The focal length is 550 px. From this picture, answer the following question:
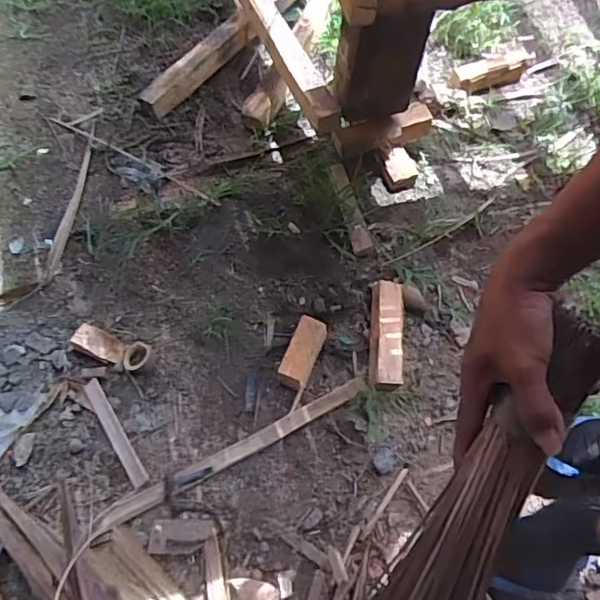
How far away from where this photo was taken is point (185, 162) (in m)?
1.151

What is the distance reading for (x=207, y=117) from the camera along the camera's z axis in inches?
47.94

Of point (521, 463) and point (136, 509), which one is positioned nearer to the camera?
point (521, 463)

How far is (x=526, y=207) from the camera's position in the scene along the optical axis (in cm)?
109.9

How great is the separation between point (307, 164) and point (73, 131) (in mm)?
504

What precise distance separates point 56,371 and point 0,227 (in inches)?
13.16

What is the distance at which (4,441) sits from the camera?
32.43 inches

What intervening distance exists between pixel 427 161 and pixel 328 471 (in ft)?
2.202

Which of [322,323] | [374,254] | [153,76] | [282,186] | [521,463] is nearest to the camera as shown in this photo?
[521,463]

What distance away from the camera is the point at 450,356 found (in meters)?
0.919

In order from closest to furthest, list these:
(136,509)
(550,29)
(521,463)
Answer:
(521,463) < (136,509) < (550,29)

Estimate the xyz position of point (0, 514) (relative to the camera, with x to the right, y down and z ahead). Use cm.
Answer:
(-41.5, 29.7, 75.4)

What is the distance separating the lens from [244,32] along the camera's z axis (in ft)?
4.205

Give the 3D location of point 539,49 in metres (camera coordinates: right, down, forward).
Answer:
(0.595, -0.624, 1.356)

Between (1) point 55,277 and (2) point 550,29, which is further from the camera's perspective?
(2) point 550,29

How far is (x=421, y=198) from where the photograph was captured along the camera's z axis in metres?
1.089

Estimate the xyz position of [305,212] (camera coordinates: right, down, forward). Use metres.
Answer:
(0.011, -0.170, 1.066)

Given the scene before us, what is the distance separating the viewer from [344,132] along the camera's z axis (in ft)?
3.623

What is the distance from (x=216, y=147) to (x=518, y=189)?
63.7cm

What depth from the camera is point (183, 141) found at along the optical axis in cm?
119.0

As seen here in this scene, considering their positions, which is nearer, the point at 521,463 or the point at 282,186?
the point at 521,463

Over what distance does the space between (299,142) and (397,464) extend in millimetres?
697

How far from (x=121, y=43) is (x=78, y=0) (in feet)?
0.628
